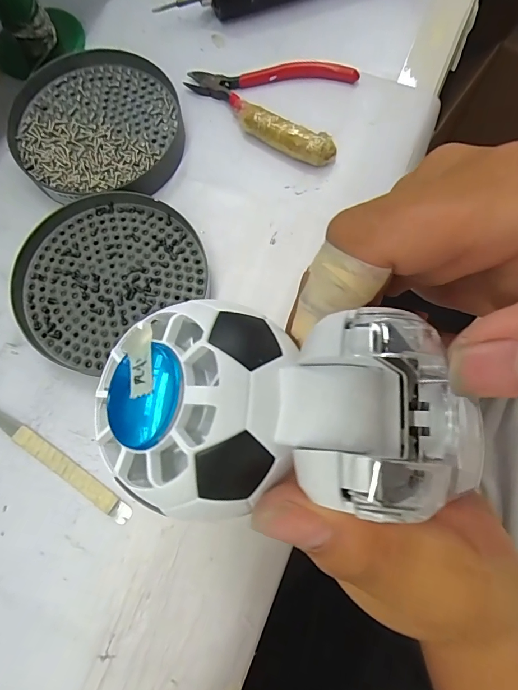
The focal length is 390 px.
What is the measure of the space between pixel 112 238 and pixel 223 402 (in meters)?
0.196

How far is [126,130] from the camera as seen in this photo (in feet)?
0.872

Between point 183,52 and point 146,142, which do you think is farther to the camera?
point 183,52

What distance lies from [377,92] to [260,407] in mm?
292

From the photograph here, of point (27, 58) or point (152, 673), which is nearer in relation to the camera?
point (152, 673)

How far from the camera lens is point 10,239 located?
0.257 m

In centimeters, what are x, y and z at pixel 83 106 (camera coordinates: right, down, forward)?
(-12.3, -16.6, 27.1)

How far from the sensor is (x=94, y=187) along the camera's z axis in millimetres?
253

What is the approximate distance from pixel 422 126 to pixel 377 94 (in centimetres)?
4.1

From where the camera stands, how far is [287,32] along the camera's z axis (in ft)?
0.999

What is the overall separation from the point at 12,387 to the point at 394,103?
12.74 inches

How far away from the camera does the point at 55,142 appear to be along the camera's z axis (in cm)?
26.3

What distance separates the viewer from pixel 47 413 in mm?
231

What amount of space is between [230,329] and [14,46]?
1.114 feet

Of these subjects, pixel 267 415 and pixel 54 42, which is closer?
pixel 267 415

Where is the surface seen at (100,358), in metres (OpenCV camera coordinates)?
(-0.093, 0.008, 0.228)

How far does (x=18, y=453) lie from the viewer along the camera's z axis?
0.224 m

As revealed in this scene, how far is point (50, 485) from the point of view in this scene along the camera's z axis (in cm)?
22.1

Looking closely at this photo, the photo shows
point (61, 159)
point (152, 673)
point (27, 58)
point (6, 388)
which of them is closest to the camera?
point (152, 673)

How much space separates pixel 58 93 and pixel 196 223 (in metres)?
0.139

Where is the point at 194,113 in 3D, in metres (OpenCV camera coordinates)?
(-0.047, -0.167, 0.282)

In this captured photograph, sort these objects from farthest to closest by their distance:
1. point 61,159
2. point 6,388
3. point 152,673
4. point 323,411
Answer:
point 61,159
point 6,388
point 152,673
point 323,411

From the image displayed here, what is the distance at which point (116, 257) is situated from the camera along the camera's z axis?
0.802ft
